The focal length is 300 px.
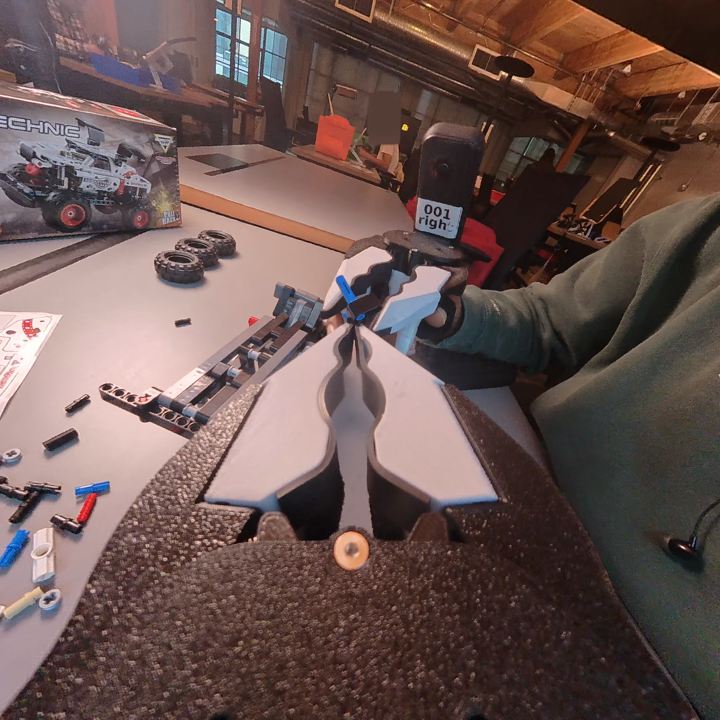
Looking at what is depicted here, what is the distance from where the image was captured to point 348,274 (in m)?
0.20

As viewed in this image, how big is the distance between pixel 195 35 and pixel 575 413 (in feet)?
18.00

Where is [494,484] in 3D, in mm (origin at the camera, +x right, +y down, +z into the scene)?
(30, 28, 68)

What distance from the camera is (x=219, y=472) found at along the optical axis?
2.74 inches

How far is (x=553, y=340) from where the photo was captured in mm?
410

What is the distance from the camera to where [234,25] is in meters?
3.86

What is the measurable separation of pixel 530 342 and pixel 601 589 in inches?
16.48

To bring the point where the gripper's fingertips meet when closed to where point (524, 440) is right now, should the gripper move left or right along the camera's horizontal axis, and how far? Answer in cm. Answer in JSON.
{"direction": "right", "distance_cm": 19.2}

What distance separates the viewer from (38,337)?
25.9 centimetres

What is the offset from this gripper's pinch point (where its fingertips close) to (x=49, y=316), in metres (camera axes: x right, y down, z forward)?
(-0.288, -0.026, 0.127)

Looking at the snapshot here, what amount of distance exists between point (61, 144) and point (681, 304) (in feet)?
2.24

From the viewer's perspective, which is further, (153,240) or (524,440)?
(153,240)

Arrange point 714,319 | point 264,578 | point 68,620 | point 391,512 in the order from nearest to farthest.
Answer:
point 264,578 < point 391,512 < point 68,620 < point 714,319

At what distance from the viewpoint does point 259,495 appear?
0.07 meters

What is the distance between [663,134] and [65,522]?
7700 mm

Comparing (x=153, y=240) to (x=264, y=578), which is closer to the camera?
(x=264, y=578)

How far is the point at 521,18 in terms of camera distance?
15.833 ft

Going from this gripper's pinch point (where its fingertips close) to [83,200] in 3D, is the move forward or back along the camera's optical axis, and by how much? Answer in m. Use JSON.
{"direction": "forward", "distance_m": 0.235}

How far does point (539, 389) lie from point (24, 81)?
35.25 inches

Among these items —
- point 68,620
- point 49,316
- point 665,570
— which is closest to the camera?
point 68,620

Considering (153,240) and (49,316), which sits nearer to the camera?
(49,316)

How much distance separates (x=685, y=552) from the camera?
211 mm

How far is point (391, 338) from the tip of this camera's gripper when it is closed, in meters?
0.12

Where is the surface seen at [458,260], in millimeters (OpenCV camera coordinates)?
(79, -81, 244)

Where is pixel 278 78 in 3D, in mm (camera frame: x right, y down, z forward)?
(-1293, -4447, 4767)

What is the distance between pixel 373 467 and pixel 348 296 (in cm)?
11.8

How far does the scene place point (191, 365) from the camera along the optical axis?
0.944 feet
